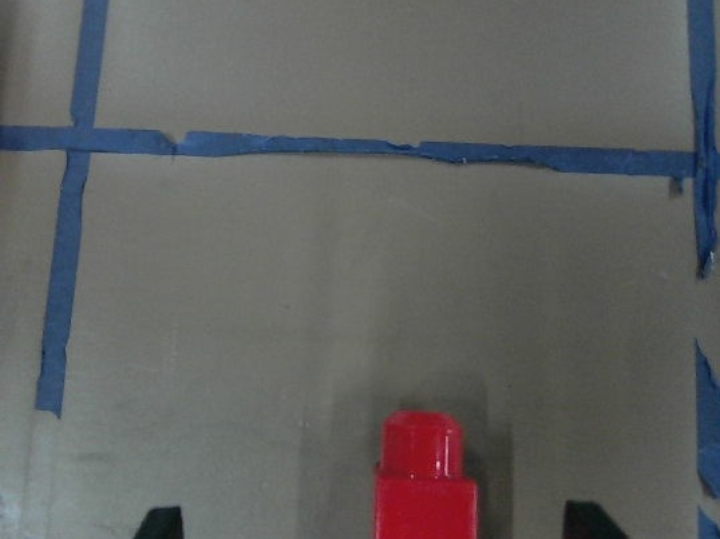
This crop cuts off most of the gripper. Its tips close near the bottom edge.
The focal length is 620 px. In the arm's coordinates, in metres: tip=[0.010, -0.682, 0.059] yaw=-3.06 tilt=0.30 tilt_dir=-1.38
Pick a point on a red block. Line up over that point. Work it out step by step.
Red block: at (423, 491)
Going straight down, the gripper lands at: (364, 488)
Offset right in the picture ≈ 0.017 m
Offset up in the picture ≈ 0.003 m
Picture right, in the arm's axes = (cos(yaw), sin(yaw)) = (cos(-3.06), sin(-3.06)) = (-0.997, -0.082)
Picture up, in the arm's axes = (-sin(yaw), cos(yaw)) = (0.082, -0.997)
Move = offset right * picture right + offset up * picture up = 0.017 * (-0.997, -0.082) + 0.003 * (0.082, -0.997) = (-0.017, -0.004) m
New position = tip + move = (0.010, -0.682) + (-0.017, -0.004) = (-0.007, -0.686) m
Length of the move = sqrt((-0.017)^2 + (-0.004)^2) = 0.017 m
Lined up already (within 0.02 m)? 0.017 < 0.02, so yes
